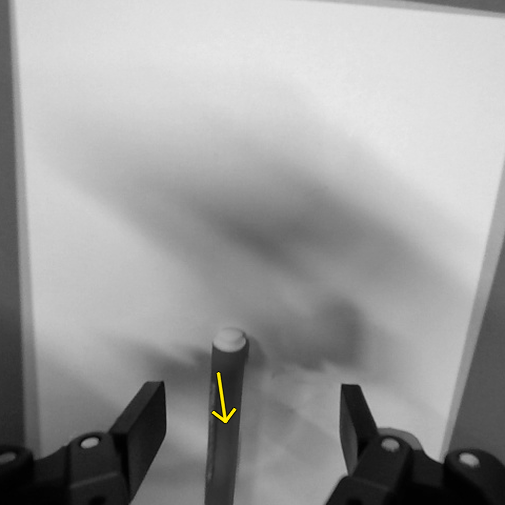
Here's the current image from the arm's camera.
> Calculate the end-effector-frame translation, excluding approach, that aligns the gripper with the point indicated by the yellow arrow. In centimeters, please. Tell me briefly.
You'd go 1.6 centimetres left and 2.3 centimetres down.
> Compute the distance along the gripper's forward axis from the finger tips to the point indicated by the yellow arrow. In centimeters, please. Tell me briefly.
2.7 centimetres ahead.
